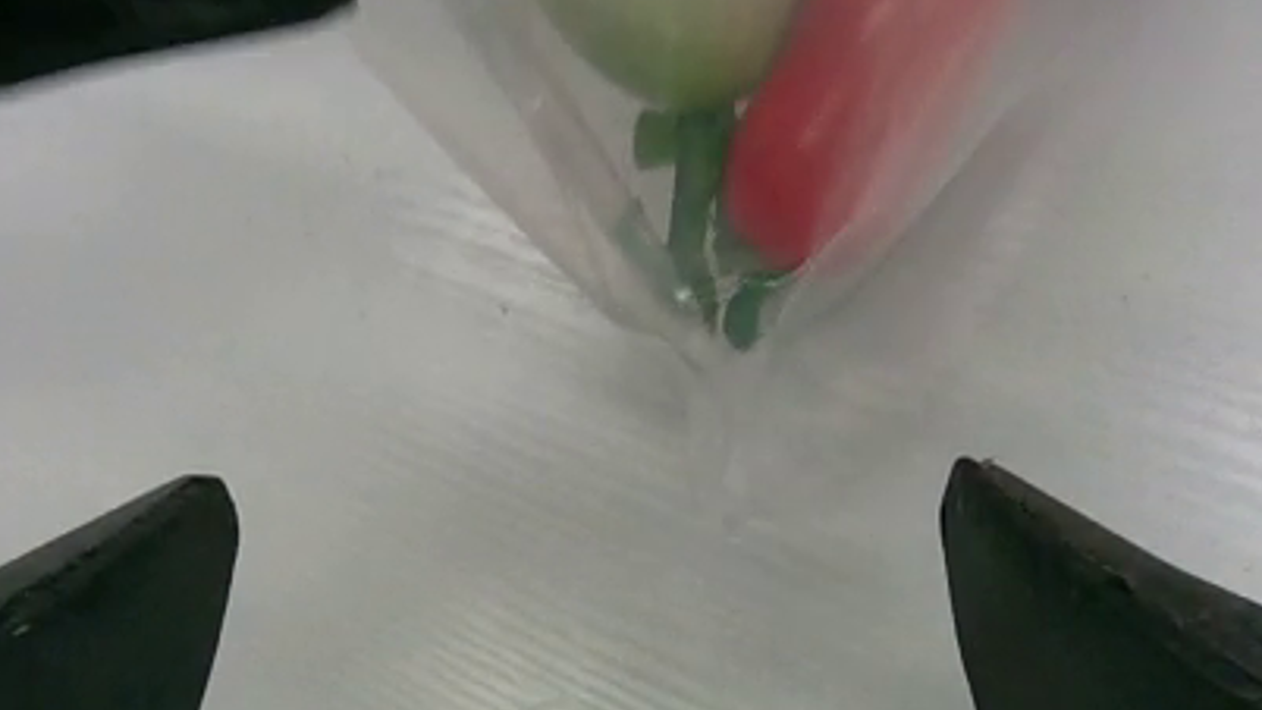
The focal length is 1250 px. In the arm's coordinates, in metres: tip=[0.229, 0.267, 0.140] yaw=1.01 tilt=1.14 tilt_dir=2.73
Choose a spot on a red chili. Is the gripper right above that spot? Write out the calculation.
Red chili: at (849, 127)
Going straight down, the gripper lands at: (785, 559)
Error right in the image ~ 0.028 m
Error up in the image ~ 0.063 m
Image right, in the arm's axes = (cos(yaw), sin(yaw)) = (cos(1.01), sin(1.01)) = (0.532, 0.847)
Image up, in the arm's axes = (-sin(yaw), cos(yaw)) = (-0.847, 0.532)
Move = error right * image right + error up * image up = 0.028 * (0.532, 0.847) + 0.063 * (-0.847, 0.532) = (-0.038, 0.057) m
Target = tip + move = (0.229, 0.267) + (-0.038, 0.057) = (0.191, 0.324) m
Distance to move = sqrt((-0.038)**2 + 0.057**2) = 0.069 m
Lined up (within 0.02 m)? 0.069 >= 0.02, so no
